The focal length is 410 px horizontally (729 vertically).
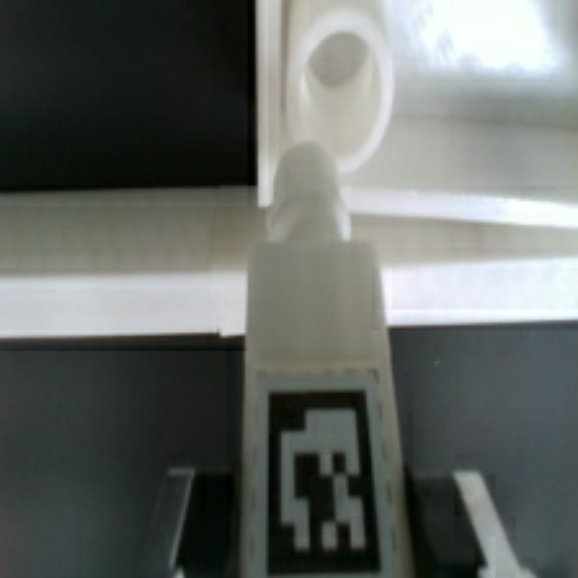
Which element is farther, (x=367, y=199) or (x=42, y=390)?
(x=42, y=390)

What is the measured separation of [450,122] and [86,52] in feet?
0.45

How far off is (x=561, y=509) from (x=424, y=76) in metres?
0.25

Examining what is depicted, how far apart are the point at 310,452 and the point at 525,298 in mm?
121

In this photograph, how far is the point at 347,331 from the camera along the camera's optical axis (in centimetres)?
8.2

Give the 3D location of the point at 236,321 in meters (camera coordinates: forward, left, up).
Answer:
(0.166, 0.023, -0.008)

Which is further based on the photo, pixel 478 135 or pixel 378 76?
pixel 478 135

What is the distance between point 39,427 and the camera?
10.16 inches

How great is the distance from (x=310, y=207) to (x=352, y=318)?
0.02 metres

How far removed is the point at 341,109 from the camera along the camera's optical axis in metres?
0.14

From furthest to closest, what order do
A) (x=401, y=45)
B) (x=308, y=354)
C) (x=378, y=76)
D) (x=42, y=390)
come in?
1. (x=42, y=390)
2. (x=401, y=45)
3. (x=378, y=76)
4. (x=308, y=354)

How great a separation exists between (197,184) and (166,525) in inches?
4.59

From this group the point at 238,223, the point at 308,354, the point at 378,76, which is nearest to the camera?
the point at 308,354

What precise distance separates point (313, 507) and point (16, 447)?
0.27 meters

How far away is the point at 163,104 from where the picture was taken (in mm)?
162

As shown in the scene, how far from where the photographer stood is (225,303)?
16.3 cm

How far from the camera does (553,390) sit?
0.783 ft

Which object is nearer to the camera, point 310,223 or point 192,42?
point 310,223

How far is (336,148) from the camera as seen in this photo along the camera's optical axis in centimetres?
13.5

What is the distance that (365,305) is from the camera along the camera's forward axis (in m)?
0.08

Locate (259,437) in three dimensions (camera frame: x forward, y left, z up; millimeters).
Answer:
(75, 6, -16)

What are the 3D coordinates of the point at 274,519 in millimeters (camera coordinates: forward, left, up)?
(70, 3, -23)

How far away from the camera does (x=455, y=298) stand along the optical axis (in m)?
0.16
